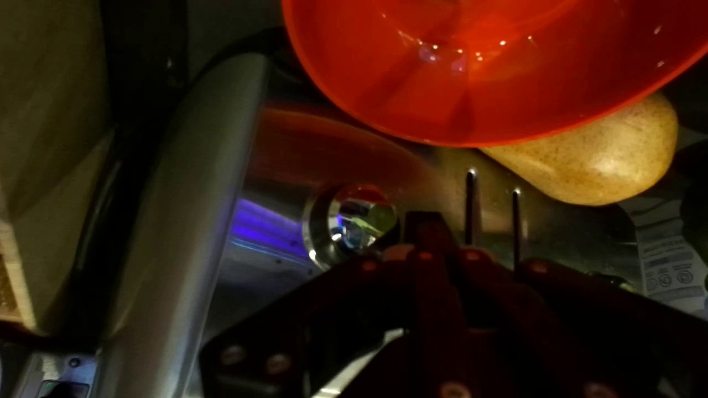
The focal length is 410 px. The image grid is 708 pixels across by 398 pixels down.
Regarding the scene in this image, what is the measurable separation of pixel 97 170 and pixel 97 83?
72 millimetres

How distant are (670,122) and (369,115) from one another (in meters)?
0.127

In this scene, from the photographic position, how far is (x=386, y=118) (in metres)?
0.173

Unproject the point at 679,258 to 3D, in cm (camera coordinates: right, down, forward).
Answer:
(24.0, 4.4, 30.1)

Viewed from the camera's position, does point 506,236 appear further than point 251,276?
Yes

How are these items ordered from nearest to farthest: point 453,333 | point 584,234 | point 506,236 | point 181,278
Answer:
point 453,333 → point 181,278 → point 506,236 → point 584,234

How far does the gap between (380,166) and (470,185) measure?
5.2 centimetres

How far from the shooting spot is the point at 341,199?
0.153m

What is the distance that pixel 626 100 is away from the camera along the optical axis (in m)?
0.145

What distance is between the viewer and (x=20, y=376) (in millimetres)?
324

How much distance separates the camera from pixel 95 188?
0.278 meters

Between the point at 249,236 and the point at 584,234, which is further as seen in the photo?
the point at 584,234

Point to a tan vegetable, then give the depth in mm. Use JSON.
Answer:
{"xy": [608, 155], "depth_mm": 173}

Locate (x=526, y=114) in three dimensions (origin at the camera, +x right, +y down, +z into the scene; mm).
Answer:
(71, -35, 168)

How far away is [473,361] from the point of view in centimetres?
7.6

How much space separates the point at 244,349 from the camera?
8.7 cm

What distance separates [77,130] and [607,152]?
258 mm

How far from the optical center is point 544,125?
0.543 feet
